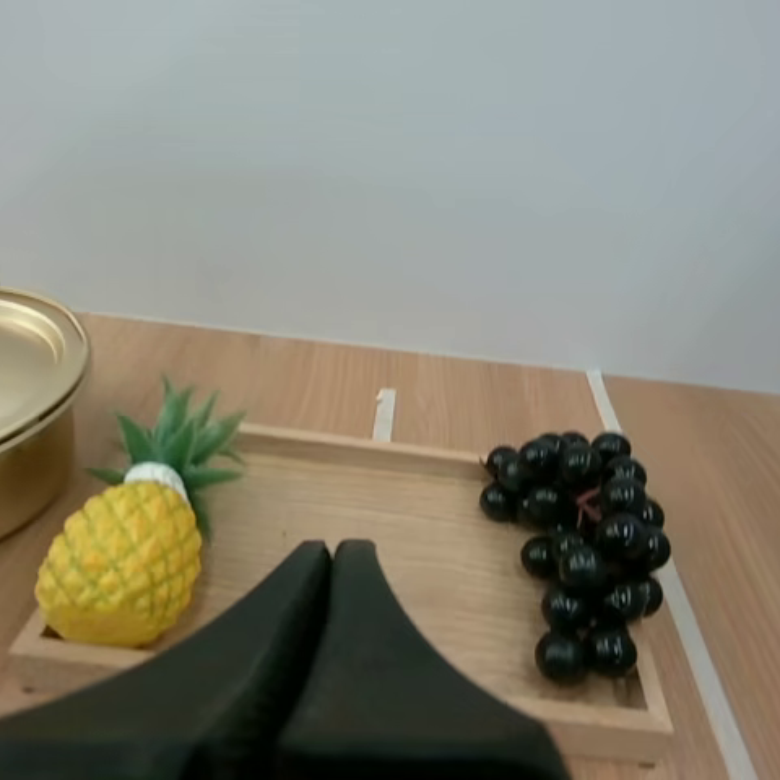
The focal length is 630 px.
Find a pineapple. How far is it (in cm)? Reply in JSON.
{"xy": [119, 572], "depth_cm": 23.4}
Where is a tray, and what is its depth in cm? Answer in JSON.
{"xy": [314, 486], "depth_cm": 36.0}
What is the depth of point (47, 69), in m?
0.410
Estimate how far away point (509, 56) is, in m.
0.392
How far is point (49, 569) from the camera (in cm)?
23.8
